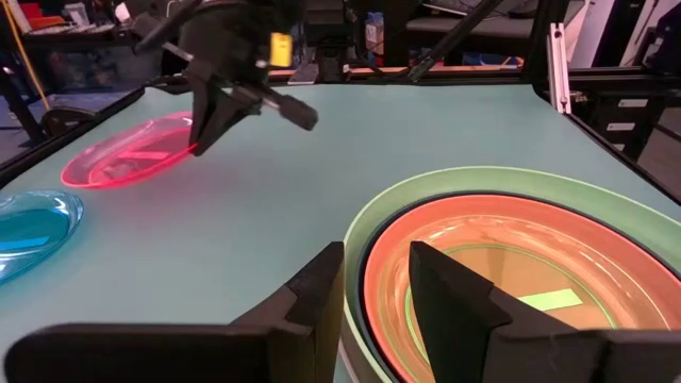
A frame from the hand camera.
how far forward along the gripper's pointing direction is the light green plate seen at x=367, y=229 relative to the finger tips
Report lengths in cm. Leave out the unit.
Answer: 14
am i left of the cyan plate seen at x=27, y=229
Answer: no
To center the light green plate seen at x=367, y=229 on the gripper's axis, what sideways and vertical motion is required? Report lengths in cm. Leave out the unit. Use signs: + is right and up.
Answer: (1, -6)
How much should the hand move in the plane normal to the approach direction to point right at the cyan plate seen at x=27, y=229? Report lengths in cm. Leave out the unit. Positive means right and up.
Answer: (-32, -9)
